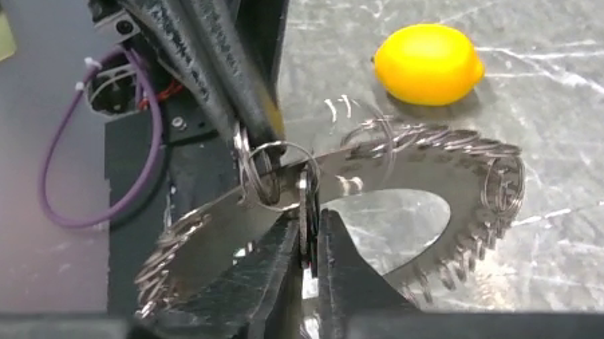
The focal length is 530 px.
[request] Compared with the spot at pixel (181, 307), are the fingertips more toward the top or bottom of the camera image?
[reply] top
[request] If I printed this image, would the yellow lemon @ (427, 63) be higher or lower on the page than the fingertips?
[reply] higher
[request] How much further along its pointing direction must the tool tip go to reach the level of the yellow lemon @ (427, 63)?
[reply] around 243 mm
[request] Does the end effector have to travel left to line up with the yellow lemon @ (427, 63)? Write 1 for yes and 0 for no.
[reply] 0
